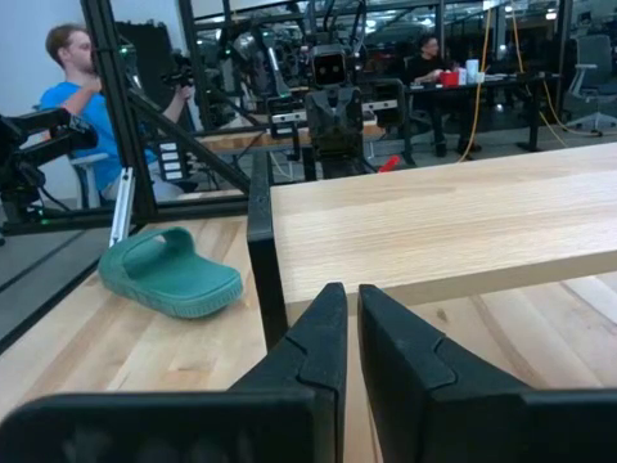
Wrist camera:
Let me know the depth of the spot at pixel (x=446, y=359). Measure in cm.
The depth is 6.7 centimetres.

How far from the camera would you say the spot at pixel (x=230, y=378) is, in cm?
Maybe 36.8 centimetres.

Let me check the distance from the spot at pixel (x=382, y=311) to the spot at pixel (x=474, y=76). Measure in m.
Estimated: 4.927 metres.

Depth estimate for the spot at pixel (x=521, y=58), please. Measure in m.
I'd say 4.515 metres.

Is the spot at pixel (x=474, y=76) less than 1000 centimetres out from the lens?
yes

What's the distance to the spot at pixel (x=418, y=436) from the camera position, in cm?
About 6.3 centimetres from the camera.

